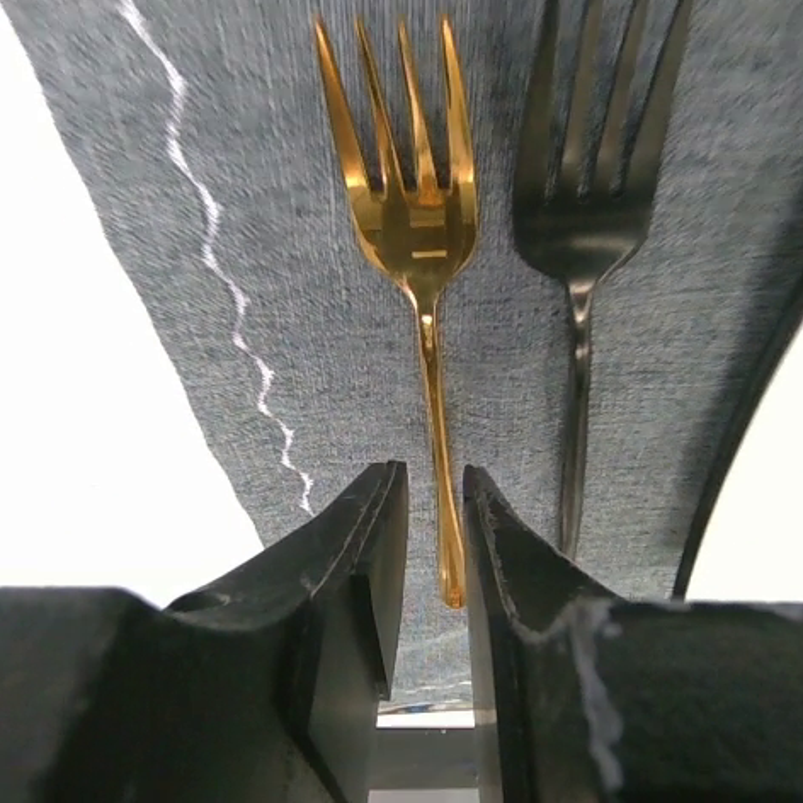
left or right of the gripper, the dark fork at column 572, row 233? Use a full sentence. Answer: With the gripper as reference, the dark fork at column 572, row 233 sits to the right.
By how much should the gripper move forward to bring its tips level with the gold fork at column 417, row 233? Use a full sentence. Answer: Moving straight along its axis, the tool tip reaches the level of the gold fork at column 417, row 233 after 2.4 centimeters.
Going 5 centimeters along the direction the fingers point: short of the dark fork at column 572, row 233 still? Answer: No.
